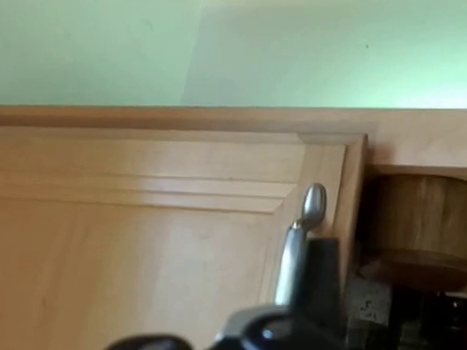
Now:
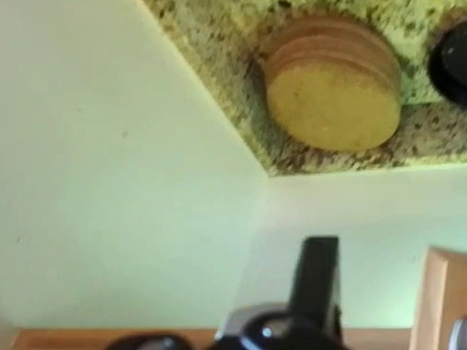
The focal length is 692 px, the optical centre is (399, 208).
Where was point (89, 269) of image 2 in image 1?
[19, 46]
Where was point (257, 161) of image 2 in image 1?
out of view
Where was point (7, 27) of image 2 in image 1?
out of view
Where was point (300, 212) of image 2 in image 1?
out of view
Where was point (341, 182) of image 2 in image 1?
out of view
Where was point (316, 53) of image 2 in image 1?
out of view
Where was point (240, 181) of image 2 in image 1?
out of view
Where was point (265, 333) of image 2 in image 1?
on the gripper
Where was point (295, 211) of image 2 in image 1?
out of view
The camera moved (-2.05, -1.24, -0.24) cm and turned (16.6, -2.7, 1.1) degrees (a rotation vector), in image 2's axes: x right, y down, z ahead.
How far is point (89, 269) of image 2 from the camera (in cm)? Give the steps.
Match in image 1: (19, 46)
Lens distortion: small
Without the rotation = (19, 46) rotated by (-16.6, 2.7, -1.1) degrees = (68, 257)
Parallax in x = 68 - 89 = -21 px
Pixels from centre = 68 - 399 = -331 px
Depth = (focal length · move right - pixels from centre · move ahead) / parallax = (692 · (-2.05) - (-331) · (-0.24)) / (-21) = (-1418.6 - 79.44) / (-21) = -1498.04 / (-21) = 71.3 cm
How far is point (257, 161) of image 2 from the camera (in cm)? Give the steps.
Match in image 1: out of view, so can't triangulate
Estimated depth ≈ 100.7 cm
